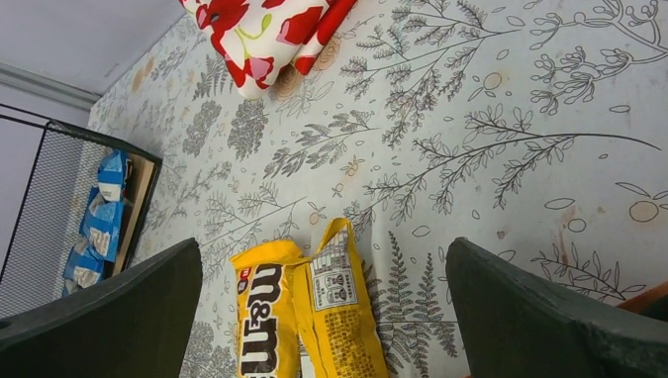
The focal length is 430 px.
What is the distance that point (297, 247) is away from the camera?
0.267m

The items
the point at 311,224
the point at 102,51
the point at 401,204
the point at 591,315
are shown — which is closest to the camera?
the point at 591,315

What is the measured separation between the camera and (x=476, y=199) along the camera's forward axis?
0.203 meters

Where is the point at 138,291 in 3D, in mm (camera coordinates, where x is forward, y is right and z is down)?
(98, -46, 24)

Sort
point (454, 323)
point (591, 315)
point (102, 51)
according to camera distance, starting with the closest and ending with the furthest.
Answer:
point (591, 315)
point (454, 323)
point (102, 51)

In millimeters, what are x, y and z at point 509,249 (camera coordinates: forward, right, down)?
(187, 76, 27)

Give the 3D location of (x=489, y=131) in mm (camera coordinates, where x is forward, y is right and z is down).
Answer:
(206, 74, -28)

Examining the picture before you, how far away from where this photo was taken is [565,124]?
0.598 feet

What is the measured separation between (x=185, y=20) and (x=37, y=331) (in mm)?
545

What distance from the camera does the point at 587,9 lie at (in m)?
0.187

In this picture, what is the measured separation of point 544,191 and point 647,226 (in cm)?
3.8

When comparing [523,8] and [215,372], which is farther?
[215,372]

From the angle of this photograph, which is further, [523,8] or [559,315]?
[523,8]

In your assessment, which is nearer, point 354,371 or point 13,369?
point 13,369

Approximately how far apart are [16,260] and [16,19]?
1.269ft

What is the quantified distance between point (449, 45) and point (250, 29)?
0.149 meters

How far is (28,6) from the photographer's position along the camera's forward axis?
0.583m

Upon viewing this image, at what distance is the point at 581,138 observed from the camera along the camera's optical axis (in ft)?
0.580

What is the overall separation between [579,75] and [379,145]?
108mm

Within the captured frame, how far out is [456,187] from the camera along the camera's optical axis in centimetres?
21.2

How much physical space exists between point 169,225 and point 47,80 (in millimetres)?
539

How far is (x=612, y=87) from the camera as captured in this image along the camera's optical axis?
0.173m

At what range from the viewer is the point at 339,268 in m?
0.220
